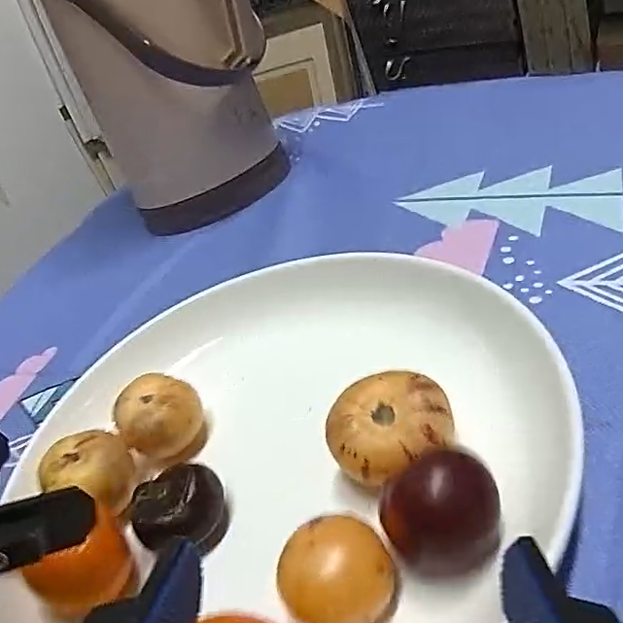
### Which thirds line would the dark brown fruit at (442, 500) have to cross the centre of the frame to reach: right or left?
left

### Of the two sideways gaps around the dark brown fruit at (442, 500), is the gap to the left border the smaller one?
no

